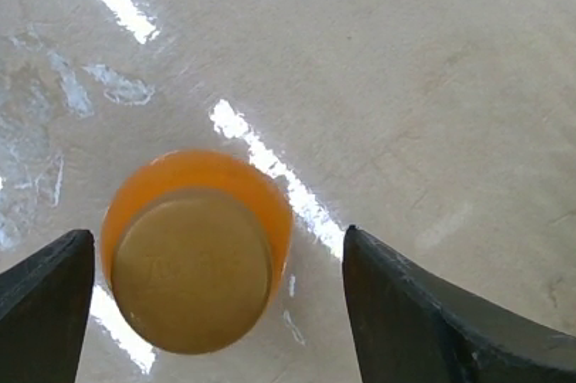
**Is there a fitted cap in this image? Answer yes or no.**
yes

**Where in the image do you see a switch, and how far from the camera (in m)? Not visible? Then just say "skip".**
skip

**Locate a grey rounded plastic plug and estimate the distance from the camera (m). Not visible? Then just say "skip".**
skip

